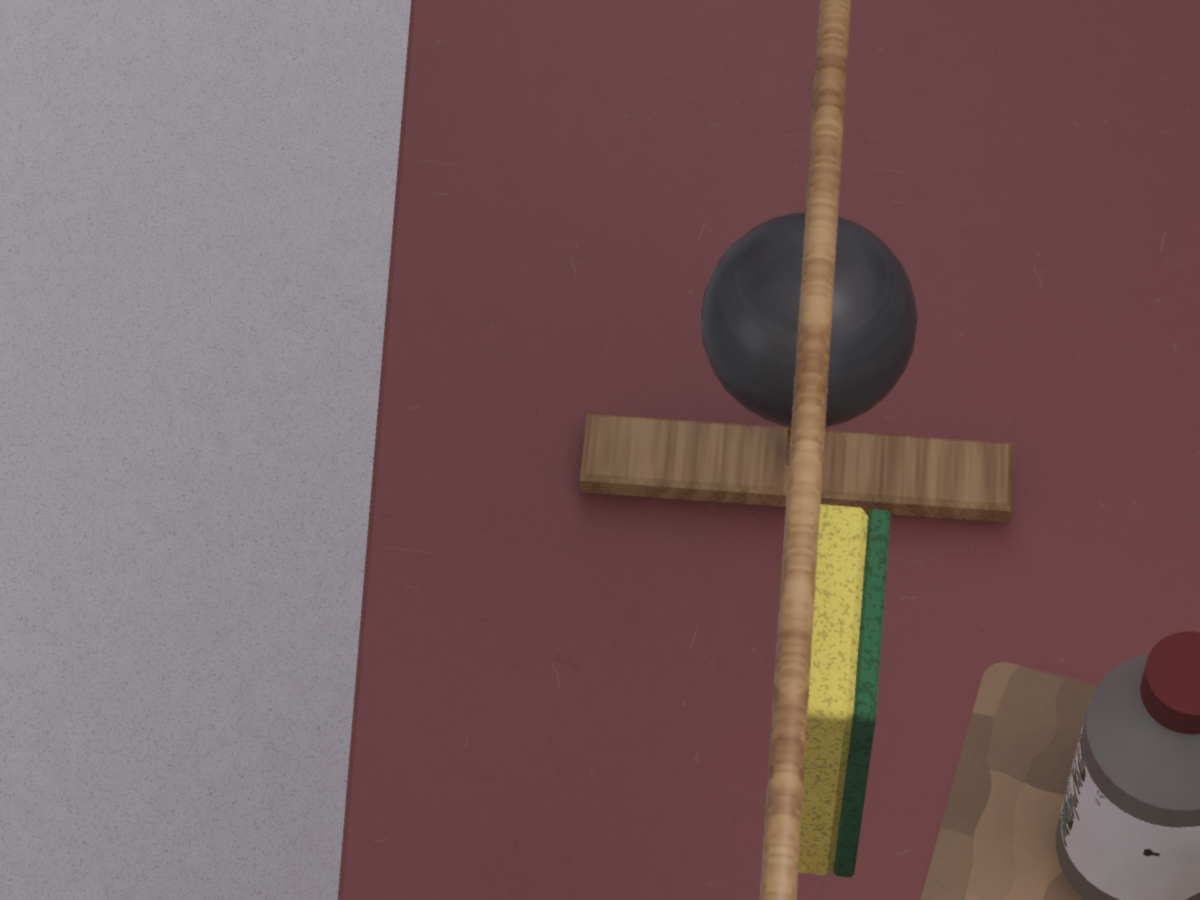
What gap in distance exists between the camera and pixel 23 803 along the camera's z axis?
6.407 feet

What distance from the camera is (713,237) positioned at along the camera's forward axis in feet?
4.045

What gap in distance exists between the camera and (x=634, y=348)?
1.204m

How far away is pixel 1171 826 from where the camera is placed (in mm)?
1008

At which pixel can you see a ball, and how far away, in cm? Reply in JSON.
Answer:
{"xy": [769, 318], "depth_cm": 93.3}

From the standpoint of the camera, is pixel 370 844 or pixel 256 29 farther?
pixel 256 29

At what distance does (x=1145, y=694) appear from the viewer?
0.985 m

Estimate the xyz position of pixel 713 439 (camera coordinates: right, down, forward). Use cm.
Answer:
(4.2, -0.4, 116.6)

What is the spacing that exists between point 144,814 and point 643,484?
0.873 m

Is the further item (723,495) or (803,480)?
(723,495)

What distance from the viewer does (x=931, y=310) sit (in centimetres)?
121.3

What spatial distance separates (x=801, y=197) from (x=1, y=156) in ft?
3.668

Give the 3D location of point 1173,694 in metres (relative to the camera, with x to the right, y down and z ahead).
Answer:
(0.180, 0.077, 0.977)

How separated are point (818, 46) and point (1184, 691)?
235 millimetres

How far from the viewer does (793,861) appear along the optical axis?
77.7cm

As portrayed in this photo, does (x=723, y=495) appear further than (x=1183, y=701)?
Yes

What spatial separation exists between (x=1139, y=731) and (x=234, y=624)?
3.630ft

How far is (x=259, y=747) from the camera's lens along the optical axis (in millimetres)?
1973
